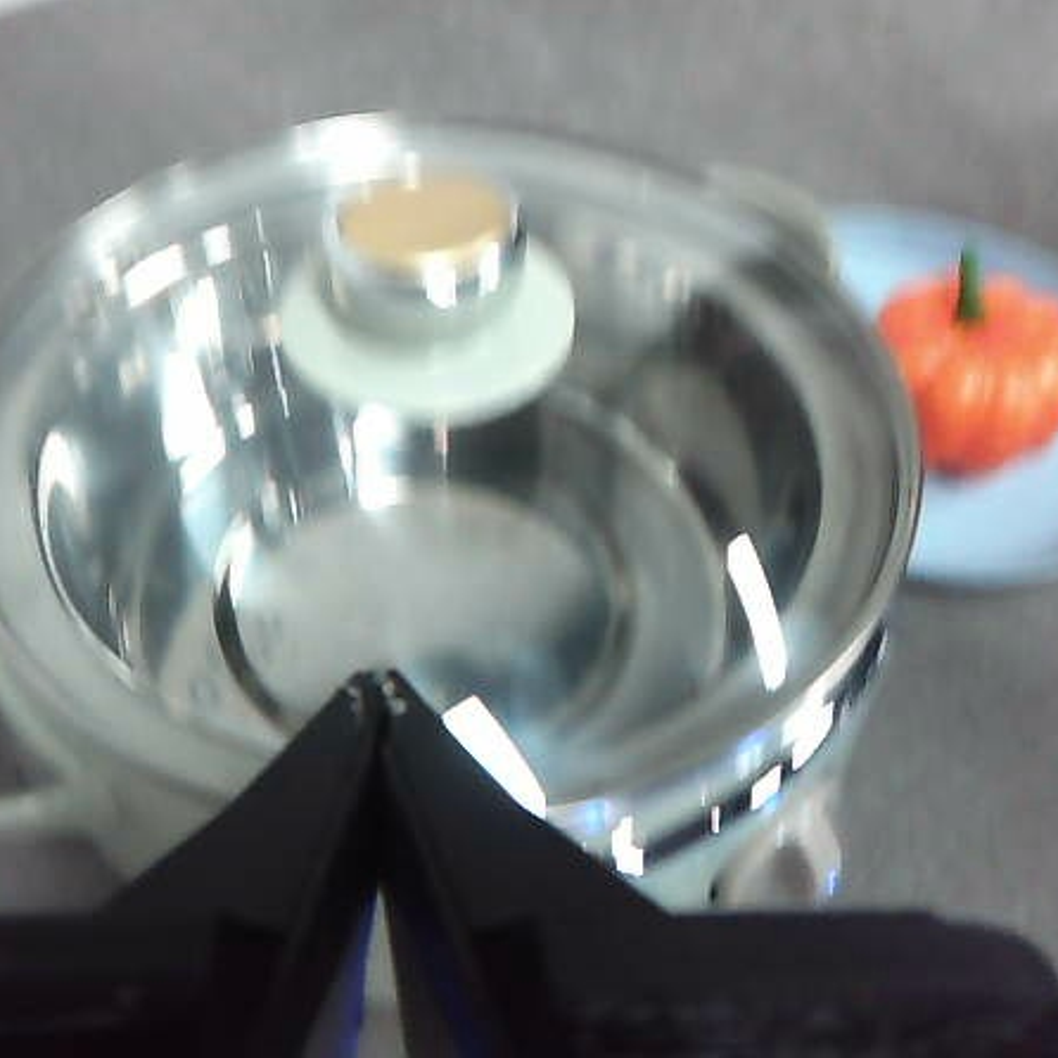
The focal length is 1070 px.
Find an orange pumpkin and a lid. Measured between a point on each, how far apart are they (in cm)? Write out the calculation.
Orange pumpkin: pixel (992, 359), depth: about 38.2 cm
Lid: pixel (354, 364), depth: about 24.2 cm
Gap in the image plane: about 22.3 cm
Depth gap = 38.2 - 24.2 = 14.0 cm
Straight-line distance = sqrt(gap in the image plane^2 + depth gap^2) = sqrt(22.3^2 + 14.0^2) = 26.3 cm
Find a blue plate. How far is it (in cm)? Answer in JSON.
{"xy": [1030, 523], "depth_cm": 39.8}
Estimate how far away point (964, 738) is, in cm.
35.5
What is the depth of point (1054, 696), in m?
0.362
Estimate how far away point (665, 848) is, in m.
0.205
